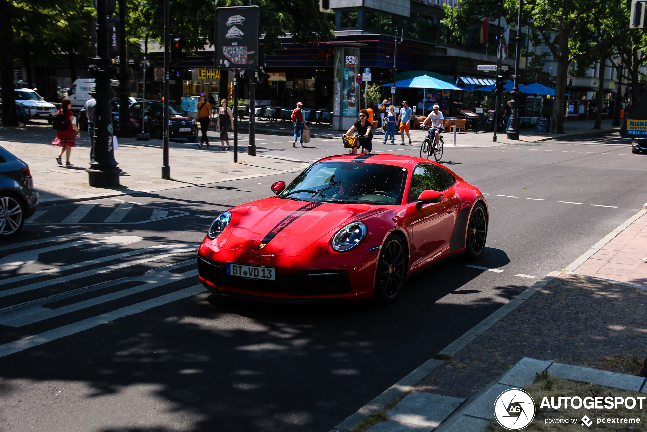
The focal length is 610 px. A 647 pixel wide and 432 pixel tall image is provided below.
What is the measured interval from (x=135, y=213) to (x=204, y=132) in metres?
13.0

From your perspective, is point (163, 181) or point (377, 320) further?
point (163, 181)

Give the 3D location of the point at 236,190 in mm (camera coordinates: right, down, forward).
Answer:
(-2028, -585, 14109)

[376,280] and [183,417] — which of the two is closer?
[183,417]

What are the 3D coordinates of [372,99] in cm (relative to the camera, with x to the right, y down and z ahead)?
(322, -767, 4022)

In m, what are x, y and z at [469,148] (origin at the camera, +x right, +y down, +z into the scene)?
(6.77, -3.14, 28.17)

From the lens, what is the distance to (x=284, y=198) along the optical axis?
678cm

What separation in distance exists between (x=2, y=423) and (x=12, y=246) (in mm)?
5362

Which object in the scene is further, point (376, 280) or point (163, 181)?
point (163, 181)

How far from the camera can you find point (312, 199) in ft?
21.5

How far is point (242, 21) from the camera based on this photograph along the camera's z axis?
18703mm

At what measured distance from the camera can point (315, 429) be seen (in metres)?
3.60

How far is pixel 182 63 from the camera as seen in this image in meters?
53.3

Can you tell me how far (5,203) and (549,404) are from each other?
7844 millimetres

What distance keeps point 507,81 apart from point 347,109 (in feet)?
55.5

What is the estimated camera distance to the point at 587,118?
70000 millimetres

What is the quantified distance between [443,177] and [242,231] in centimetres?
295

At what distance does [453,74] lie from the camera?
147 feet

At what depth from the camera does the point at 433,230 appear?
680 cm

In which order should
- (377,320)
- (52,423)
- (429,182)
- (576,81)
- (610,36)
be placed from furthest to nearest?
(576,81)
(610,36)
(429,182)
(377,320)
(52,423)

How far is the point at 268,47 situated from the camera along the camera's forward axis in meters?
35.6

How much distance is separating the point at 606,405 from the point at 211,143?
942 inches

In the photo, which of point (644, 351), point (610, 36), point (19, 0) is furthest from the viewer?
point (610, 36)
